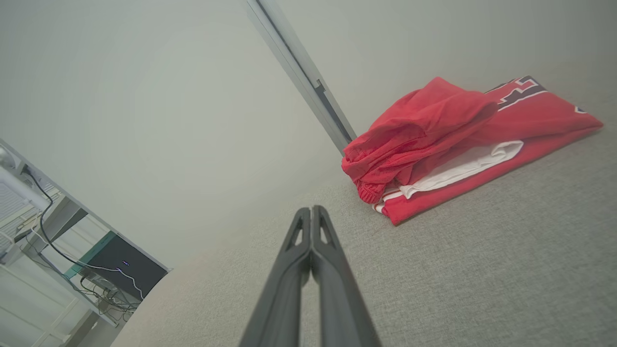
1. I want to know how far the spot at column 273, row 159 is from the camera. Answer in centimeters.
77.3cm
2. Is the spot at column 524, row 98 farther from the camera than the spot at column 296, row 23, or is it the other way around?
the spot at column 296, row 23
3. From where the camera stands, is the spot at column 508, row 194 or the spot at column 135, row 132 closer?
the spot at column 508, row 194
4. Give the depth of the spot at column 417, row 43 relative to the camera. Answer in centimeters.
58.0cm
